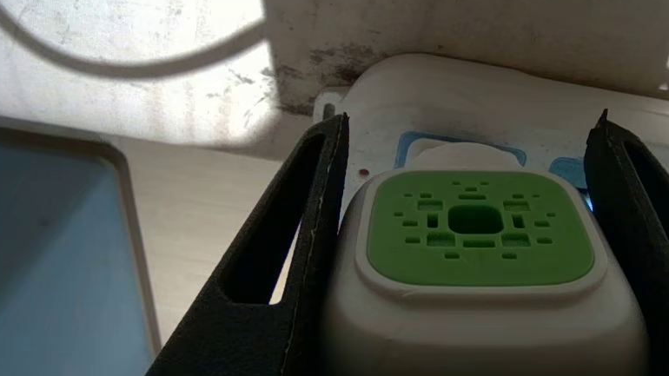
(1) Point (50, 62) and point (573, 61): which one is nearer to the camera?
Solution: point (573, 61)
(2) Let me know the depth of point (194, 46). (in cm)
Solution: approximately 17.1 centimeters
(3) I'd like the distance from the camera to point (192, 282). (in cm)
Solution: approximately 153.1 centimeters
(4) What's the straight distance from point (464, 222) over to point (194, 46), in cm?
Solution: approximately 11.3 centimeters
